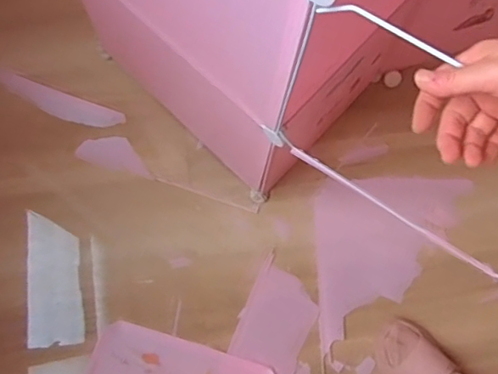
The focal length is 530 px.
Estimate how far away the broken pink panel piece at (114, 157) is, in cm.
111.2
